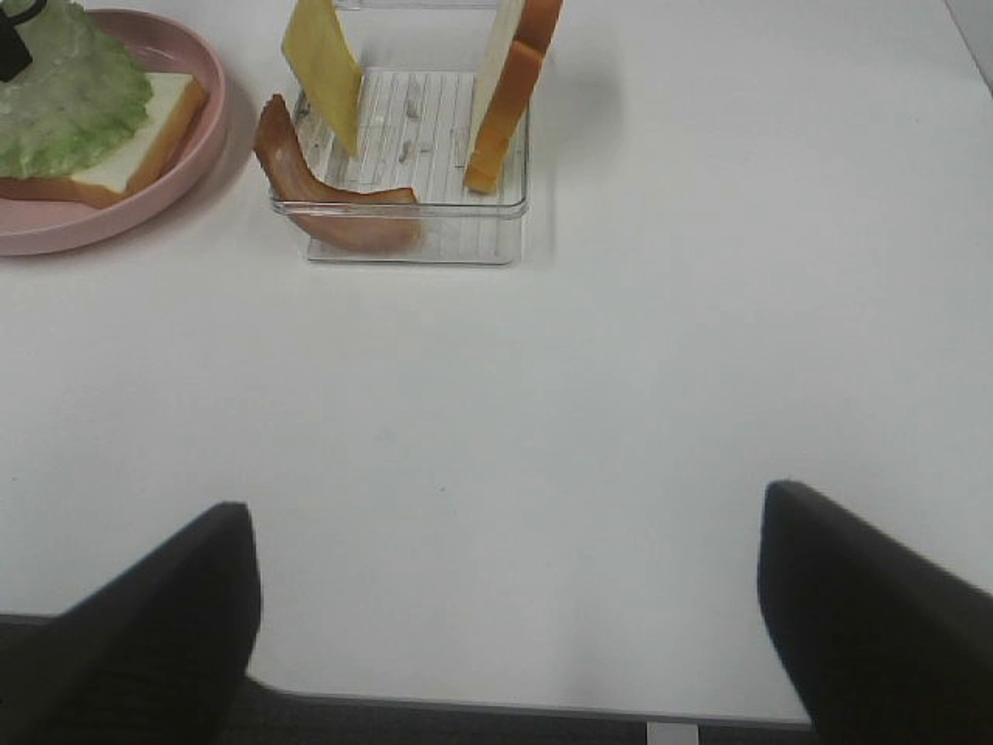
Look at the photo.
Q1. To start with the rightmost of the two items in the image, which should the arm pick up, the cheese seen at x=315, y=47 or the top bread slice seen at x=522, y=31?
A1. The top bread slice

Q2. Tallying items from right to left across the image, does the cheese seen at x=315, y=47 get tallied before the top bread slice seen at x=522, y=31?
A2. No

